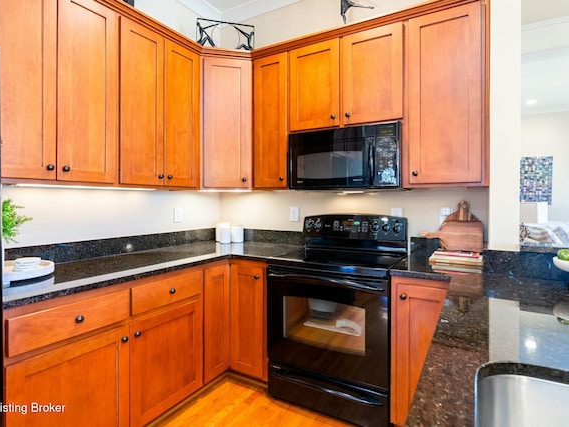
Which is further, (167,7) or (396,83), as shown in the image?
(167,7)

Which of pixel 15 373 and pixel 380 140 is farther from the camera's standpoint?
pixel 380 140

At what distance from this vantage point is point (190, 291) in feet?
6.43

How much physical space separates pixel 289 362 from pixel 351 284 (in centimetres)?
67

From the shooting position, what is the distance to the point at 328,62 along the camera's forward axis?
7.34 feet

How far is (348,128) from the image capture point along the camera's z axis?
7.03ft

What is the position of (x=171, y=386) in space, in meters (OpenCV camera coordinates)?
(-0.64, 0.97, 1.86)

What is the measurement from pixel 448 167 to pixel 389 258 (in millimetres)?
631

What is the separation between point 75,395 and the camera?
1.40 meters

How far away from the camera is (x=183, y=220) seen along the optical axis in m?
2.70

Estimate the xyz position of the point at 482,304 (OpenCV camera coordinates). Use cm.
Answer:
(67, 31, 117)

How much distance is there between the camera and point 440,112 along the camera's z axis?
1.95 metres

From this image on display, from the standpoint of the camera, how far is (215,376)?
2183 mm

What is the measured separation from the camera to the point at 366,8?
2461 millimetres

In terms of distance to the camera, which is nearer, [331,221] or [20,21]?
[20,21]

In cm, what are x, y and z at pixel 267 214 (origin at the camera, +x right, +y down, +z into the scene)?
(-15, 1, 285)

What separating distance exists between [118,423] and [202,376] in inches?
22.6

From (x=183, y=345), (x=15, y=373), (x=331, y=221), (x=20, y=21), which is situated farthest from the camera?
(x=331, y=221)

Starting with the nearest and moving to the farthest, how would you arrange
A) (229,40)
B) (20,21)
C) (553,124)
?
(20,21)
(229,40)
(553,124)

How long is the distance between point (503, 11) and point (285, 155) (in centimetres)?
142

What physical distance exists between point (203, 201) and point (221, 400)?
5.04 feet

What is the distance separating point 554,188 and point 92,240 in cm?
632

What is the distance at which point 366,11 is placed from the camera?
8.15ft
